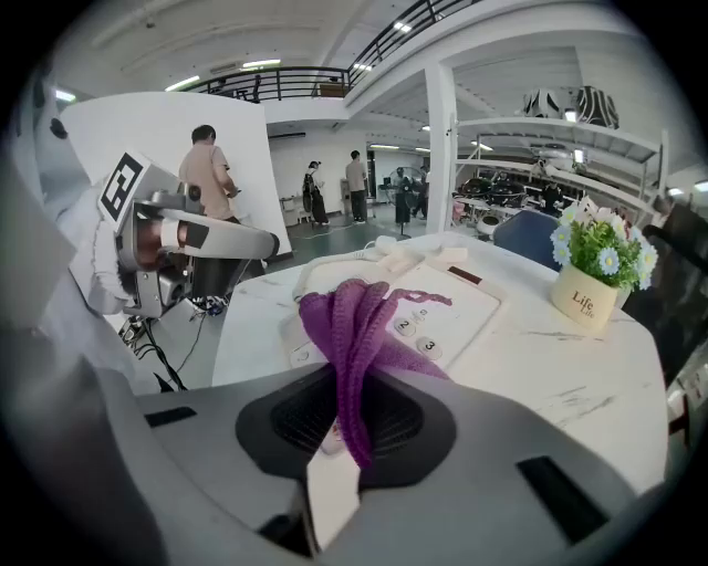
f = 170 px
### Give me the range from the camera to the spot at <302, 163>. (in feet) No need to be exact. Just the number.
13

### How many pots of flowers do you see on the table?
Just one

### how far away is the spot at <399, 164> from the camera in this shot
(in feet) No need to be exact. Just the number.
16

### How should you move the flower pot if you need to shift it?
Grip the pot, keeping it upright

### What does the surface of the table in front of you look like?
It is a white tabletop with grey, marble-like veins.

### Depth estimate for the spot at <360, 135>, please. (in feet) No need to be exact. Just the number.
13

